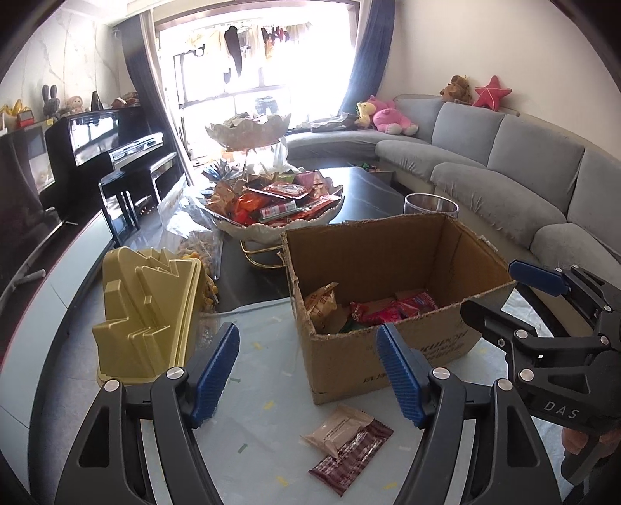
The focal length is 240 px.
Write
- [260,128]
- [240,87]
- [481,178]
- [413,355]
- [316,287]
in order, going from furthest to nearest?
[240,87], [481,178], [260,128], [316,287], [413,355]

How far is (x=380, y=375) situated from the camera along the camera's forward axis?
0.220m

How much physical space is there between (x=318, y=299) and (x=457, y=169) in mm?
1151

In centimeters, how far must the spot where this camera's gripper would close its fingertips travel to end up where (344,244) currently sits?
17.1

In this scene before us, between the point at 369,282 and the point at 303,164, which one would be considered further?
the point at 303,164

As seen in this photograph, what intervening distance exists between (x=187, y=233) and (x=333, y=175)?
0.674 meters

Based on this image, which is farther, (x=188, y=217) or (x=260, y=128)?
(x=188, y=217)

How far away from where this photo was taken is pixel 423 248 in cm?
31.5

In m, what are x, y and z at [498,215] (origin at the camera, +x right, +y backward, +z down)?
(0.793, -0.747, -0.205)

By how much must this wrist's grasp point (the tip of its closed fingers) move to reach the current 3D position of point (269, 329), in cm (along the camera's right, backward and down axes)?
(-5.6, -21.1, 6.2)

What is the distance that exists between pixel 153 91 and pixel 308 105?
2.565 m

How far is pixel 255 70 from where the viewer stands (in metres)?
2.801

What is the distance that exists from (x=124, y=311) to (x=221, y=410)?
16.4 centimetres

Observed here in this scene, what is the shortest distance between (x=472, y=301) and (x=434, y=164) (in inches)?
52.34

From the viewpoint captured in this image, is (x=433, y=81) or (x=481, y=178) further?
(x=433, y=81)

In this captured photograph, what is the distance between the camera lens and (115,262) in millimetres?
181

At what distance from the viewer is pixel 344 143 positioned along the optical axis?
166.2 cm

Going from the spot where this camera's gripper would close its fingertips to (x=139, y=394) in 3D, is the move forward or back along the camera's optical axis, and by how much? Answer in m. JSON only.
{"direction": "back", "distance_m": 0.069}

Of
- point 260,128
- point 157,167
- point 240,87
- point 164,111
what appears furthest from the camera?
point 240,87

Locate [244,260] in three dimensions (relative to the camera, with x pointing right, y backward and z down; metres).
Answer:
(-0.134, -0.492, -0.009)

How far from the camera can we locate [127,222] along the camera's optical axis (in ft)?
5.178

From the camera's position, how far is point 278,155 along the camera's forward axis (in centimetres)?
67.8

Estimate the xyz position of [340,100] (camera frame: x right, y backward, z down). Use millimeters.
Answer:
(369, -2203, -1833)

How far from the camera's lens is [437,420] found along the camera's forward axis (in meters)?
0.051

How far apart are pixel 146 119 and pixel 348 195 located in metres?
2.418

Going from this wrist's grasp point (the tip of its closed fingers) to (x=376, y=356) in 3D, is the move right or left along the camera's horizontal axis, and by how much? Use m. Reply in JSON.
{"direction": "right", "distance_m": 0.058}

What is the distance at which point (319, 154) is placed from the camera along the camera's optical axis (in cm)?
170.6
